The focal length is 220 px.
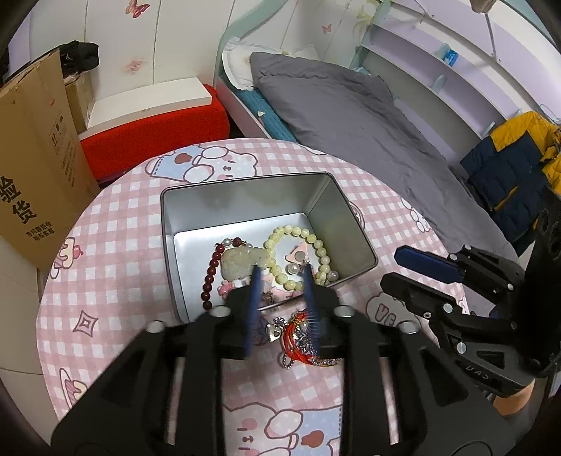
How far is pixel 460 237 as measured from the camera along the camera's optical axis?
0.656m

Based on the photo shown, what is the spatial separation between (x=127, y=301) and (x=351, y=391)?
180 mm

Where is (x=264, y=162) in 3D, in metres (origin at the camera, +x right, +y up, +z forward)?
(-0.022, 0.067, 0.265)

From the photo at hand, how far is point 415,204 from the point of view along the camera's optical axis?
0.686 metres

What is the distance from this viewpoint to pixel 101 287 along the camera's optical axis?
0.440ft

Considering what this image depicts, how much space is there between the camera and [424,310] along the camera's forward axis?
0.322ft

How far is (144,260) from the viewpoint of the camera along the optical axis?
0.164 meters

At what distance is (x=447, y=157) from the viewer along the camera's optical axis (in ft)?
3.764

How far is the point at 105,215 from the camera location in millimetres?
170

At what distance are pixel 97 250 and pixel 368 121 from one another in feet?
3.543

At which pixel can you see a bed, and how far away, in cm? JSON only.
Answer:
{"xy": [350, 116], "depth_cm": 88.4}

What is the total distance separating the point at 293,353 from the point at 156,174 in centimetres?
22.9

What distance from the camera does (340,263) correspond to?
19.5 cm

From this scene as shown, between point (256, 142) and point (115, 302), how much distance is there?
25.4cm

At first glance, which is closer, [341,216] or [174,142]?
[341,216]

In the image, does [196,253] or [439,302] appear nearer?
[439,302]

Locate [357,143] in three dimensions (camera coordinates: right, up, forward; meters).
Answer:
(0.291, 0.281, 0.773)

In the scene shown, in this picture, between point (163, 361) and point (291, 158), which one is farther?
point (291, 158)
